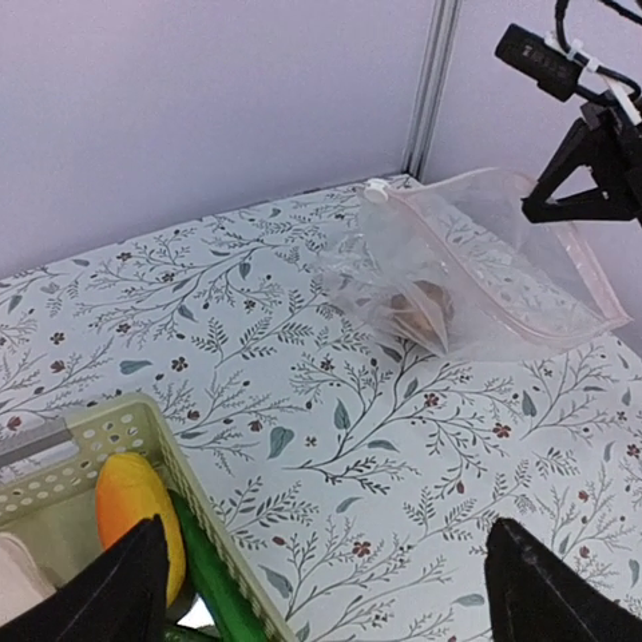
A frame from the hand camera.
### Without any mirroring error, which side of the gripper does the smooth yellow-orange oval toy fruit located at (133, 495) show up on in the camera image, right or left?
Left.

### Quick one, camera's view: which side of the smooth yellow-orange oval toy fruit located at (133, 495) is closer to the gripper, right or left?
Right.

